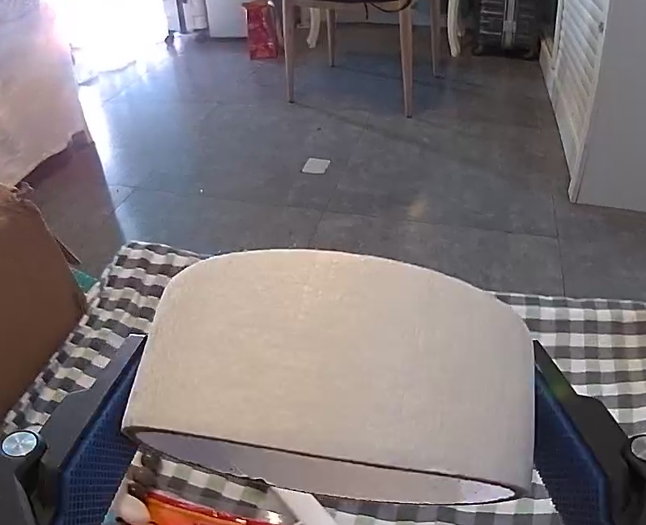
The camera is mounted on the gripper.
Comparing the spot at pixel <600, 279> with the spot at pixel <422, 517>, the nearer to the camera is the spot at pixel <422, 517>.
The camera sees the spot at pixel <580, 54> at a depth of 1275 mm.
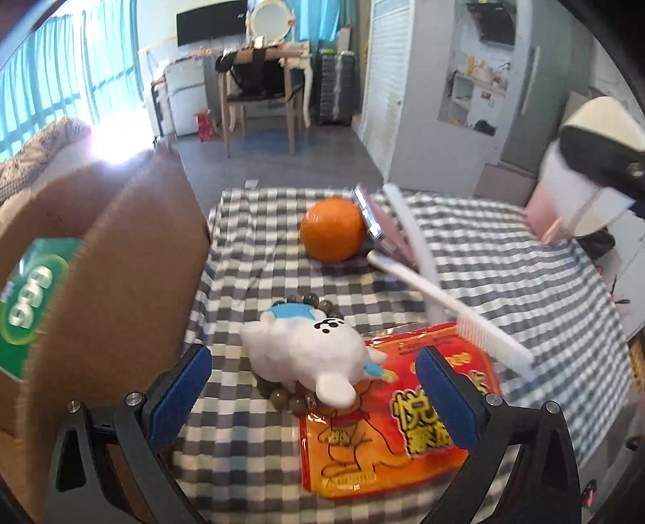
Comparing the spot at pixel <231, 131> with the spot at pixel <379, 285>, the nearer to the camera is the spot at pixel <379, 285>.
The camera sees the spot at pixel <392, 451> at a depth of 111 mm.
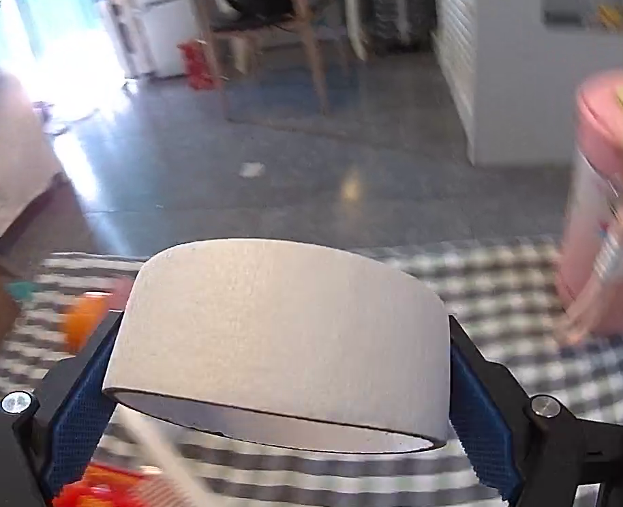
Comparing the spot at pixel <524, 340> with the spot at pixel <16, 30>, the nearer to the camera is the spot at pixel <524, 340>.
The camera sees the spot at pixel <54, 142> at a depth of 2080 mm.
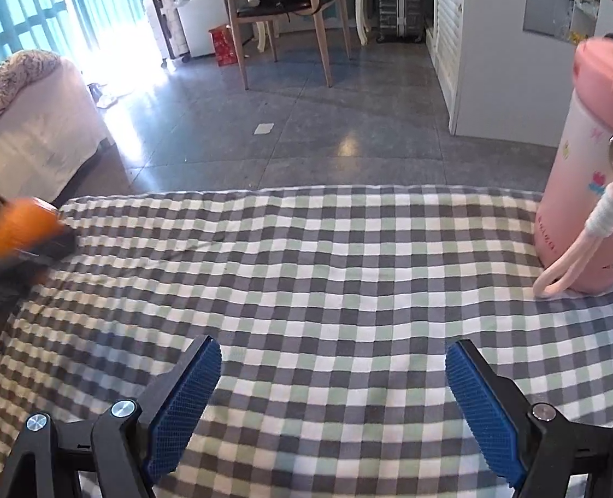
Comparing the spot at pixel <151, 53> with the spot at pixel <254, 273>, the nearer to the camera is the spot at pixel <254, 273>.
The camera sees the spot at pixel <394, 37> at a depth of 1823 mm.
